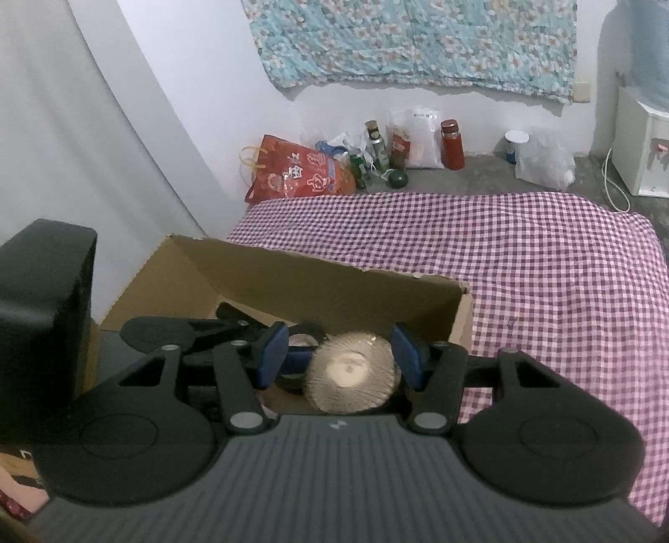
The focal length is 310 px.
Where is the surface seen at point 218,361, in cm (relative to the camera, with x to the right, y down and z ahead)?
(-3.5, 2.8, 8.1)

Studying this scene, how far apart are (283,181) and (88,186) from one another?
0.754 metres

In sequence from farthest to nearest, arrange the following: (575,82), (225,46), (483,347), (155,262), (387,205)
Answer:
(225,46) > (575,82) > (387,205) > (155,262) > (483,347)

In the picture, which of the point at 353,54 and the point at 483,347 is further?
the point at 353,54

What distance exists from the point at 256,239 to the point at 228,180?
74.2 centimetres

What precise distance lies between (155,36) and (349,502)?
3.858 ft

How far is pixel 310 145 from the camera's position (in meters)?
1.451

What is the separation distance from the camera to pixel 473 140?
1150mm

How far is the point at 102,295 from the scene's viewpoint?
3.050 feet

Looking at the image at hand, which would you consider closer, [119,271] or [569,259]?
[569,259]

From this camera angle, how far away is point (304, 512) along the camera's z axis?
0.116 ft

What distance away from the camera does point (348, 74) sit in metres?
1.099

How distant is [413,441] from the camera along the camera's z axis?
51mm

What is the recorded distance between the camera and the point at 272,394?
256 mm

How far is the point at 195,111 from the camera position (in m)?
0.896

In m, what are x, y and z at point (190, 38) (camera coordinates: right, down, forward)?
(-0.544, -0.802, 0.803)

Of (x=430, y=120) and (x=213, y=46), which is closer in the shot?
(x=213, y=46)

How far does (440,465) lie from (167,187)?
54.58 inches

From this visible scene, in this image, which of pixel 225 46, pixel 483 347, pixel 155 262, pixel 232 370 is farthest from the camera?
pixel 225 46

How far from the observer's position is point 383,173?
1333mm

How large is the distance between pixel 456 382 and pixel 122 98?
48.99 inches

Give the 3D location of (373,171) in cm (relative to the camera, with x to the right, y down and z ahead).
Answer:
(13.7, -39.6, 133.5)

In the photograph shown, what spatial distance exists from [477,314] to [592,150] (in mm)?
1256
